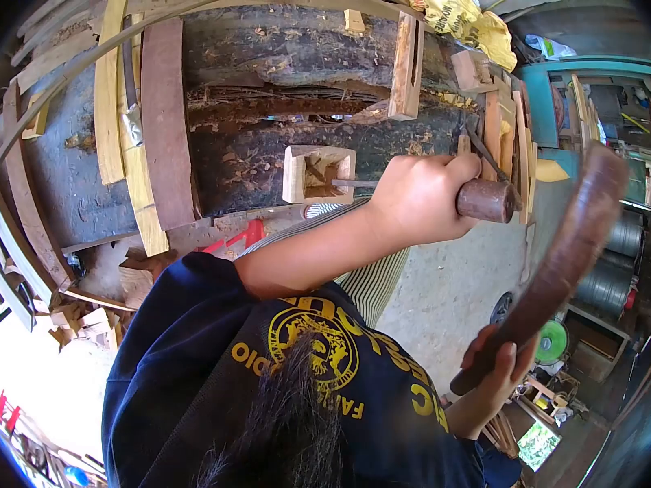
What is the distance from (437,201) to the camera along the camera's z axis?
18.1 cm

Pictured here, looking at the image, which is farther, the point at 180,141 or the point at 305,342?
the point at 180,141

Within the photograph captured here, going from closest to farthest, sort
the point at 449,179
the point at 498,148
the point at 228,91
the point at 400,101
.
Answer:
1. the point at 449,179
2. the point at 400,101
3. the point at 498,148
4. the point at 228,91

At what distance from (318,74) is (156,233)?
377 millimetres

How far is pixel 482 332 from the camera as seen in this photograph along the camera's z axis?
0.767 feet

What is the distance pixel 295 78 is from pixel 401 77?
0.19m

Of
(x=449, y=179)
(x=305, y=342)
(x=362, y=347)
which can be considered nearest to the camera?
(x=449, y=179)

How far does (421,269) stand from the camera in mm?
1444

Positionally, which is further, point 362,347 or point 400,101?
point 400,101

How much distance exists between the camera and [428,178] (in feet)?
0.59

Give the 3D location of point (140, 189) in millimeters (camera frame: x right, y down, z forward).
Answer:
(-288, -85, 302)

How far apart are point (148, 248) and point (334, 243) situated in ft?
1.00

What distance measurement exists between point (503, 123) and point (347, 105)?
423mm

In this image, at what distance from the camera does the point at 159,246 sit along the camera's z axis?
0.33m

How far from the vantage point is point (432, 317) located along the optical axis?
1.64m

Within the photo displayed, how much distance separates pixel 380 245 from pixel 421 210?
5.0 centimetres

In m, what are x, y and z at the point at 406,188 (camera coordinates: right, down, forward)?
(0.066, -0.045, 0.195)

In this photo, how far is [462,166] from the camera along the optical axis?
0.17 meters

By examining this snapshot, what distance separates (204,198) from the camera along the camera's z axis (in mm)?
354

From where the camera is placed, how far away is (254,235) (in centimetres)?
89.5

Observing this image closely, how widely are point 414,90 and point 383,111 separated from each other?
8.0cm

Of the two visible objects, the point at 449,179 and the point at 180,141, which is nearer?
the point at 449,179

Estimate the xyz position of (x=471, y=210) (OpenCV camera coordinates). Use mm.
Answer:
(116, -27, 174)
